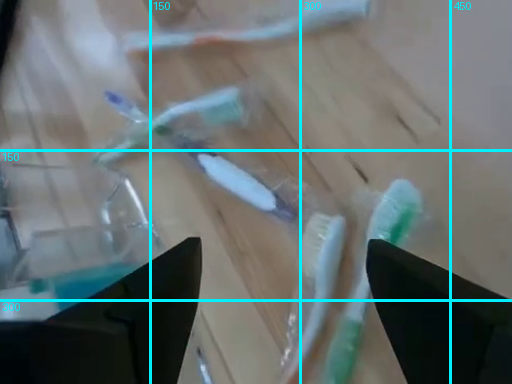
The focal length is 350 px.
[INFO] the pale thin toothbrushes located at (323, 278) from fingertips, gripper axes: right by 23 millimeters, then down by 37 millimeters, then forward by 41 millimeters
